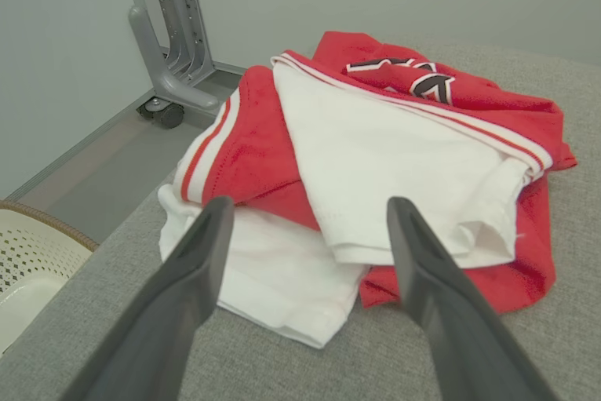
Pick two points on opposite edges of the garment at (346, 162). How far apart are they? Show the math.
Actual size ≈ 18.1 cm
Opposite edges: (217, 115), (548, 236)
Size in pixels = sqrt((548 - 217)^2 + (236 - 115)^2) = 352 px
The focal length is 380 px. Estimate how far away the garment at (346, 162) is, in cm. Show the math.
Distance = focal length * actual size / size in pixels = 380 * 18.1 / 352 = 19.5 cm
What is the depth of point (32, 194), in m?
0.678
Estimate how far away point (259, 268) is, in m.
0.180
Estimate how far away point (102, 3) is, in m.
0.657
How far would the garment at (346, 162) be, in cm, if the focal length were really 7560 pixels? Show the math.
Distance = focal length * actual size / size in pixels = 7560 * 18.1 / 352 = 388.7 cm
